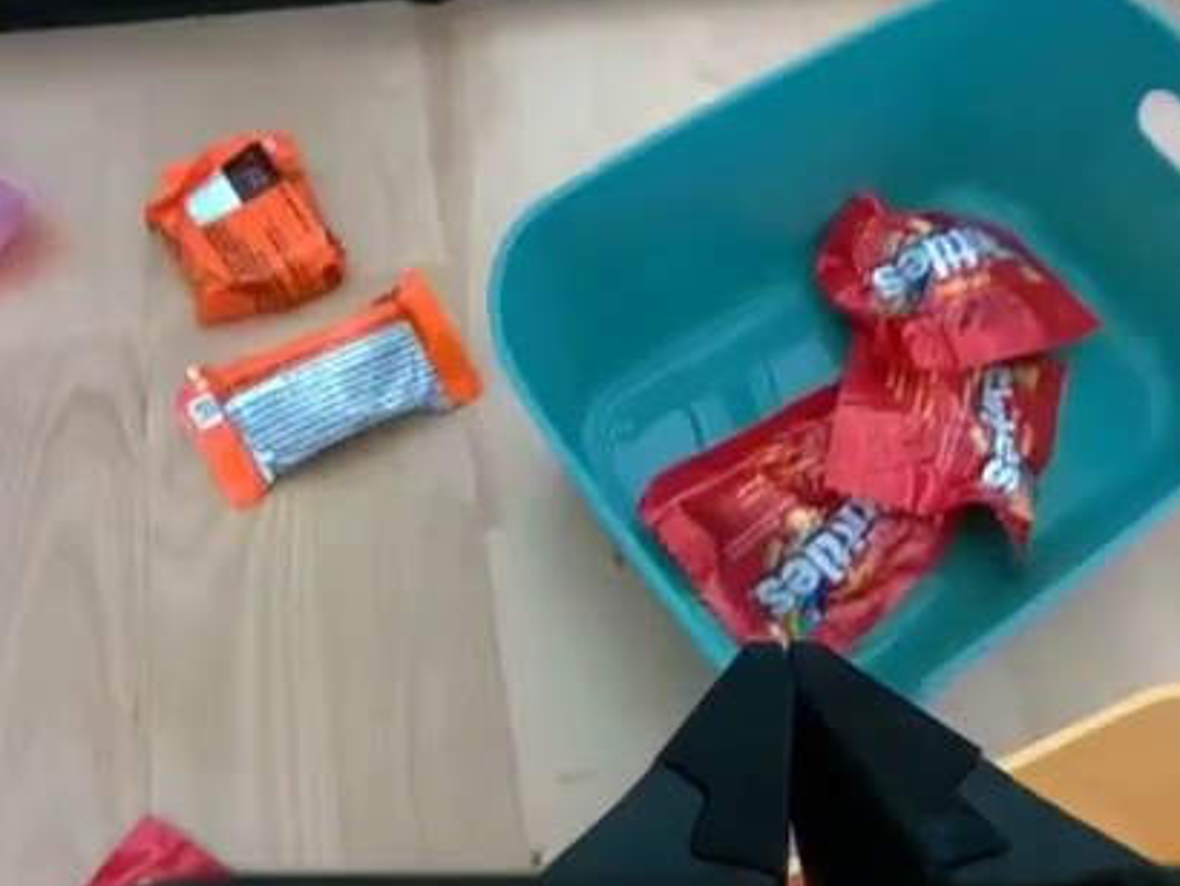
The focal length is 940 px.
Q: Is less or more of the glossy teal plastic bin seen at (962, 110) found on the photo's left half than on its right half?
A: less
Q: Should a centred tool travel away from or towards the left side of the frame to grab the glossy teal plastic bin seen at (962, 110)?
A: away from
